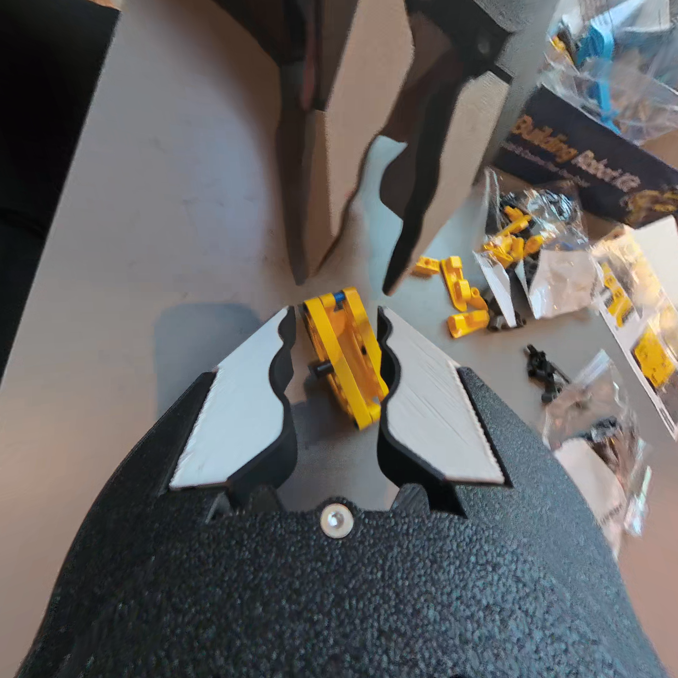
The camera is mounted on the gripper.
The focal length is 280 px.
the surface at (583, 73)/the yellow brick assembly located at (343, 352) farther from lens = surface at (583, 73)
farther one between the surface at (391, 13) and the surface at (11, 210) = surface at (11, 210)
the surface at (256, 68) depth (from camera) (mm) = 179
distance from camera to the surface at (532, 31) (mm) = 115
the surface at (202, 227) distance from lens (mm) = 148
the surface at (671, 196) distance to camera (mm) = 257
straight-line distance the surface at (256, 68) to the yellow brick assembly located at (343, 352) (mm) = 188
